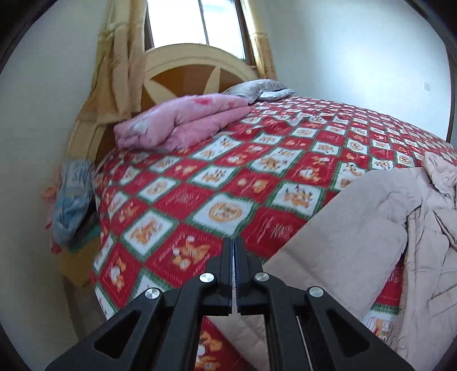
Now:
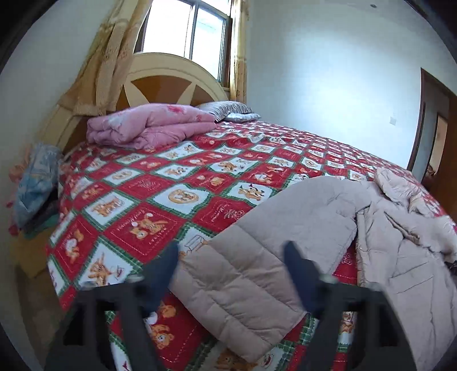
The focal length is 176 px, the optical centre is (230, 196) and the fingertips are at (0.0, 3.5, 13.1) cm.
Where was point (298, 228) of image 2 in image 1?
[348, 246]
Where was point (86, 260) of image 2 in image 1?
[133, 291]
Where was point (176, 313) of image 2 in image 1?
[222, 347]
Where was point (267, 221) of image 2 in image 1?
[317, 242]
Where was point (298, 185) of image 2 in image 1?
[348, 189]
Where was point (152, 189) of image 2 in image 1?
[190, 204]
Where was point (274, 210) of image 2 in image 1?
[324, 225]
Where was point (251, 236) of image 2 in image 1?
[301, 265]
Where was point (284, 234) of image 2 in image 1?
[333, 256]
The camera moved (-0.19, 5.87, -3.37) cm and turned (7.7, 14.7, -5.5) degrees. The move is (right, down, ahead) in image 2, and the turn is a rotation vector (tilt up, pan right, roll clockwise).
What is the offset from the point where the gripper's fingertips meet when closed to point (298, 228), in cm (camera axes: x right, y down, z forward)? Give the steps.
In image 1: (348, 246)
Lens distortion: too large to triangulate
Depth by eye ≈ 24.5 cm
Right of the camera ≈ 10.2 cm
Down from the camera ≈ 4.8 cm
From the fingertips = (right, down, depth) - fingertips = (10.2, 4.8, 24.5) - (0.0, 3.5, 13.1) = (10.2, 1.3, 11.4) cm
If I closed now, would that point be between the fingertips? no
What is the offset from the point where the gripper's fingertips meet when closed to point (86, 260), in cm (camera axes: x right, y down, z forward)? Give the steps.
In image 1: (133, 291)
Lens distortion: too large to triangulate
Depth by eye ≈ 16.9 cm
Right of the camera ≈ -19.8 cm
Down from the camera ≈ 8.9 cm
From the fingertips = (right, down, depth) - fingertips = (-19.8, 8.9, 16.9) - (0.0, 3.5, 13.1) = (-19.8, 5.4, 3.8) cm
If I closed now, would that point be between the fingertips? no
